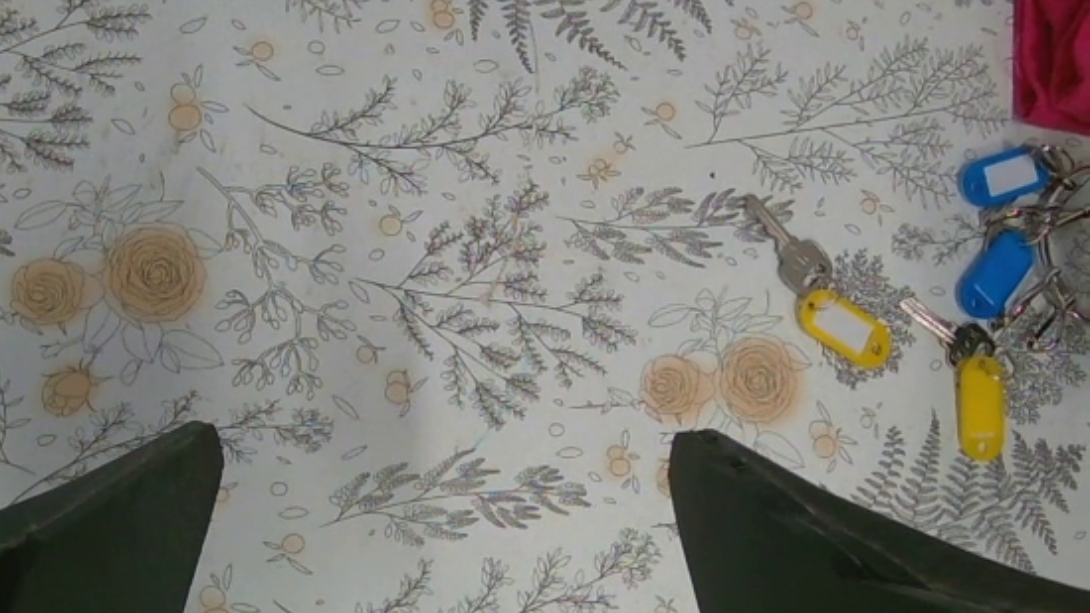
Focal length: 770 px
(1) How wide does the blue key seen at (985,286) measure?
Solution: 2.4 cm.
(2) Tell me the actual length of the blue key seen at (985,286).
Solution: 4.7 cm.
